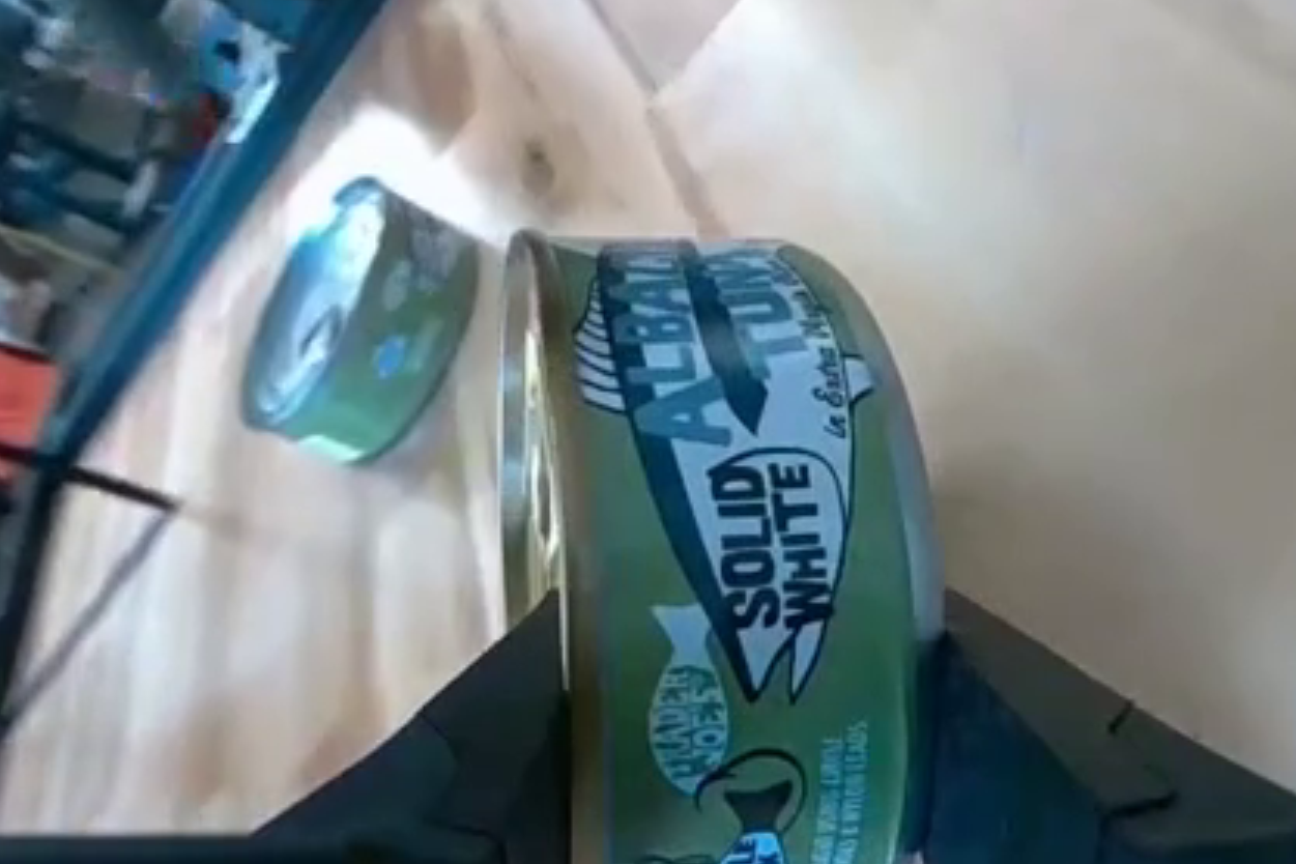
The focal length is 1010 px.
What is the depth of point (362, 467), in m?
0.32
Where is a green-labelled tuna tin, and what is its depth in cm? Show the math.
Pixel: (368, 312)
Edges: (303, 443), (420, 210)
Apparent span = √((420 - 303)² + (443 - 210)²) = 261 px
Physical span ≈ 7.7 cm
Depth = focal length · physical span / apparent span = 1010 · 7.7 / 261 = 29.8 cm
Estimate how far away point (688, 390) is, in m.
0.09
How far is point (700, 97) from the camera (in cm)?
24.4
